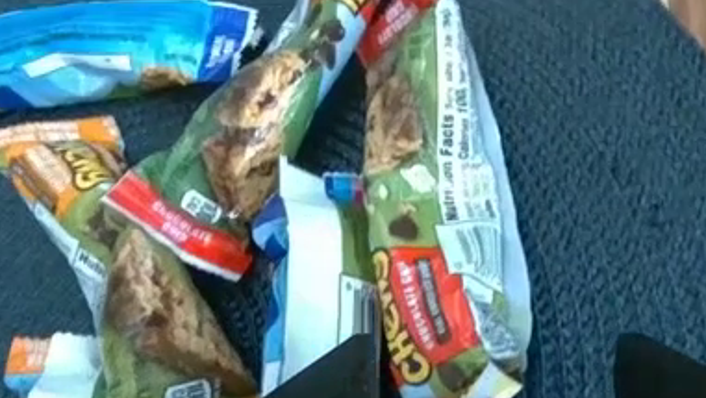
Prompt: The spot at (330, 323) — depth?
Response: 140 millimeters.

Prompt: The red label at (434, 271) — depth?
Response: 137 millimeters.

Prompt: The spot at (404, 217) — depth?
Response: 145 millimeters.

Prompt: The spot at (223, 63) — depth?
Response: 212 millimeters.

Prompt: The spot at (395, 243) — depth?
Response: 144 millimeters.

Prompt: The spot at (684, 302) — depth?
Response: 132 millimeters.

